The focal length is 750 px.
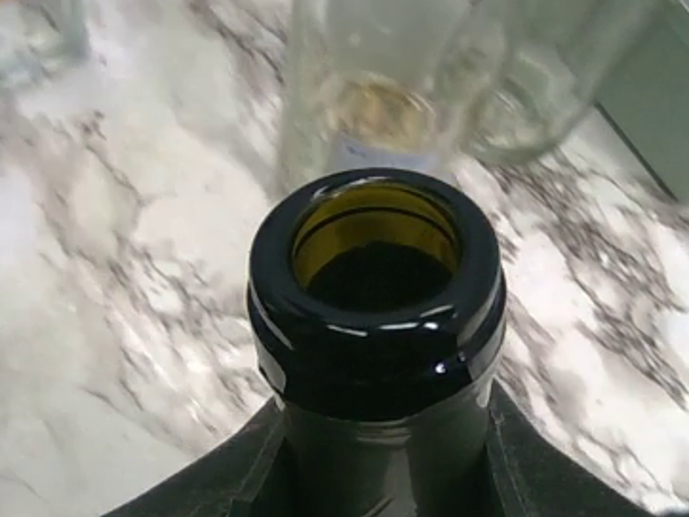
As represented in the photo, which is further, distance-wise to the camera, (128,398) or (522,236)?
(522,236)

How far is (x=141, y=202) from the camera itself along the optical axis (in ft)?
1.242

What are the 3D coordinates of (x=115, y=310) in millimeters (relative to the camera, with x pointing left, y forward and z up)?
(104, 356, -24)

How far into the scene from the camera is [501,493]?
0.283ft

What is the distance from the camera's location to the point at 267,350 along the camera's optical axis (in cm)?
8.9

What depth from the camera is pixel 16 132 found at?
38.3 centimetres

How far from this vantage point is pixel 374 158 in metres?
0.312

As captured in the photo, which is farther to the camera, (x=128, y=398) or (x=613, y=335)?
(x=613, y=335)

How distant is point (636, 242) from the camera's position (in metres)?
0.415

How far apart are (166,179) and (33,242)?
68mm

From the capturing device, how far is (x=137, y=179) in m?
0.383

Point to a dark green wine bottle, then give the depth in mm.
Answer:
(375,291), 96 mm

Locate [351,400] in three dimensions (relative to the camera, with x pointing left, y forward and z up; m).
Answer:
(-0.001, 0.088, -0.017)

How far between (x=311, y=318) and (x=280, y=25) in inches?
14.85

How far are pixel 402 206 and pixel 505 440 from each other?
0.039 meters

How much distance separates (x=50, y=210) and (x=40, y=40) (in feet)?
0.259

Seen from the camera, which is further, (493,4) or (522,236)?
(522,236)

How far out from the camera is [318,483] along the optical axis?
0.105m
